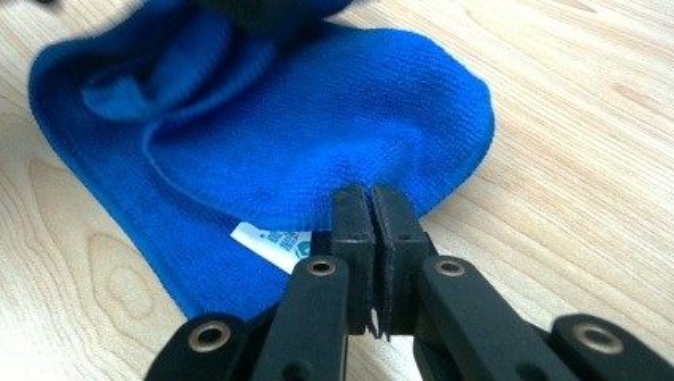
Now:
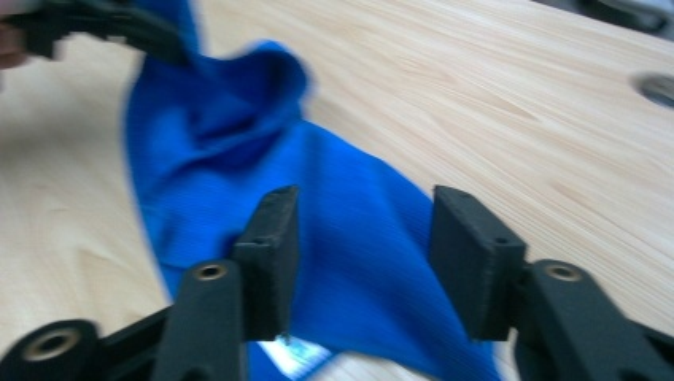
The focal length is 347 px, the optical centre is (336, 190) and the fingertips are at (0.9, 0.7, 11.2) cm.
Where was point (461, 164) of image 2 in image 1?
[500, 64]
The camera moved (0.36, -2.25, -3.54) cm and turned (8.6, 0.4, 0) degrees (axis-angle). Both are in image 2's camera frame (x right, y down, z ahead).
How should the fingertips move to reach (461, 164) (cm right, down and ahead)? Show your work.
In image 1: (500, 64)
Lens distortion: small
With the camera's turn undone = (500, 64) rotated by (-8.6, -0.4, 0) degrees = (490, 121)
Shift in y = 121 - 164 = -43 px
Pixels from centre = 121 - 190 = -69 px
Depth = (focal length * move down - pixels from centre * move ahead) / shift = (347 * (-2.25) - (-69) * (-3.54)) / (-43) = (-780.75 - 244.26) / (-43) = -1025.01 / (-43) = 23.8 cm
Right of the camera = (x - centre x) * depth / focal length = (461 - 336) * 23.8 / 347 = 8.6 cm
Down from the camera = (y - centre y) * depth / focal length = (164 - 190) * 23.8 / 347 = -1.8 cm
Offset = (right, down, depth) - fingertips = (8.6, -1.8, 23.8) - (0.9, 0.7, 11.2) = (7.7, -2.5, 12.6) cm
Would the fingertips close on that exact spot? no
